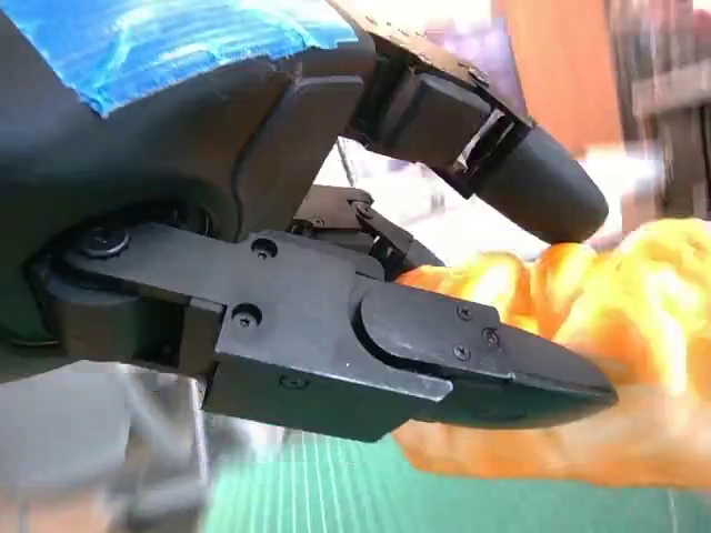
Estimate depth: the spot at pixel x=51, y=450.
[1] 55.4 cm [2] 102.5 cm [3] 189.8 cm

2

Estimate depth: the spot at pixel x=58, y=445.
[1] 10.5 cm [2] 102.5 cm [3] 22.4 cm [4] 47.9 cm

2

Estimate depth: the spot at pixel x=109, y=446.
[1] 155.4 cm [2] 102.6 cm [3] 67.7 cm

2

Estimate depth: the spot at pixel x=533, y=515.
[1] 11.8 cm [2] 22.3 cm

2

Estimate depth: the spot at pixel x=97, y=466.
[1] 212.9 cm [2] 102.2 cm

2

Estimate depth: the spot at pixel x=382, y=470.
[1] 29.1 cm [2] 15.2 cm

1

